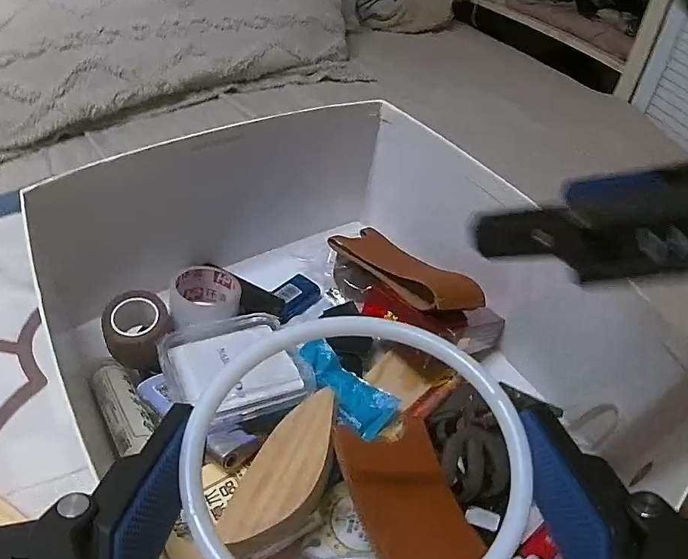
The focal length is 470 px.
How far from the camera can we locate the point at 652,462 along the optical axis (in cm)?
21.0

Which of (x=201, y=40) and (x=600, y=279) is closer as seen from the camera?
(x=600, y=279)

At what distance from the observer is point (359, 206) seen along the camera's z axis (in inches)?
15.43

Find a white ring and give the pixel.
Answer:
(241, 554)

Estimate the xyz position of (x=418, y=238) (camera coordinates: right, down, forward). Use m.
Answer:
(0.057, -0.032, 0.353)

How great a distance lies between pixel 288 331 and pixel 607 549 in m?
0.09

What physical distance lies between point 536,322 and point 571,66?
37.60 inches

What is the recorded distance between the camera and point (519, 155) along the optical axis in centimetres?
58.9

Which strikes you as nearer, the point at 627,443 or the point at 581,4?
the point at 627,443

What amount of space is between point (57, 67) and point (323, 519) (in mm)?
572

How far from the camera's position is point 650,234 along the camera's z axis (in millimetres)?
102

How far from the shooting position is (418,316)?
257mm

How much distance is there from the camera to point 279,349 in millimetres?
120

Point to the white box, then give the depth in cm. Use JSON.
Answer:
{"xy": [209, 190], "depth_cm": 29.2}

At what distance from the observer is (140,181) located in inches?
9.99

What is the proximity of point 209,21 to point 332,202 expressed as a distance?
393 millimetres

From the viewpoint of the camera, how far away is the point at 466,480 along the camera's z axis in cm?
20.7

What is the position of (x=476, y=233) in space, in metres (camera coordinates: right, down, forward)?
(0.052, -0.018, 0.176)

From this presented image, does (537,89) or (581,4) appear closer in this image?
(537,89)
